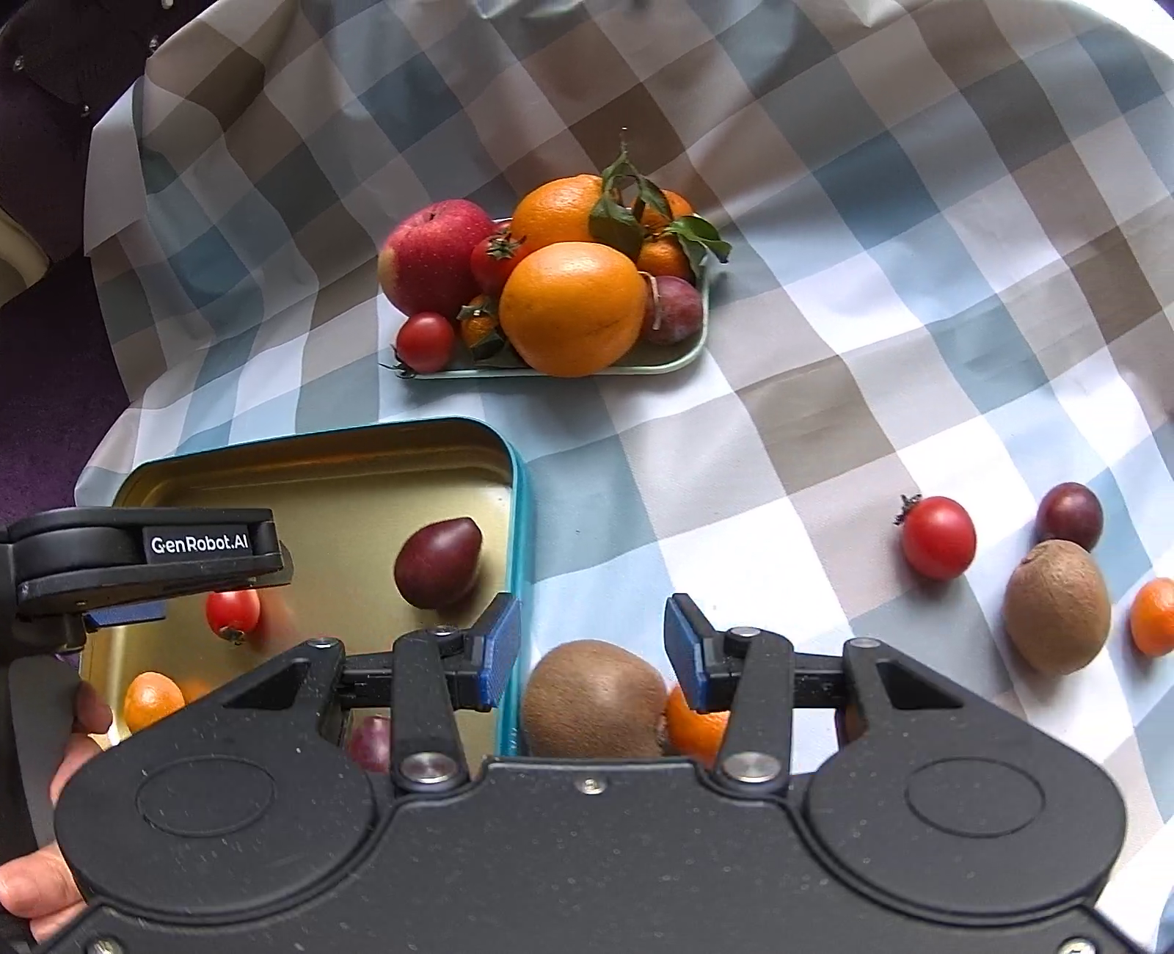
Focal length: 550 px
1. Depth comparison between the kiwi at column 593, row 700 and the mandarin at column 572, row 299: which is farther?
the mandarin
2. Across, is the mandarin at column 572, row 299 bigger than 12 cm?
no
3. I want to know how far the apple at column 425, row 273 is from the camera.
25.9 cm
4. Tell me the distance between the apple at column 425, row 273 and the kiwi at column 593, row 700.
21.7 cm
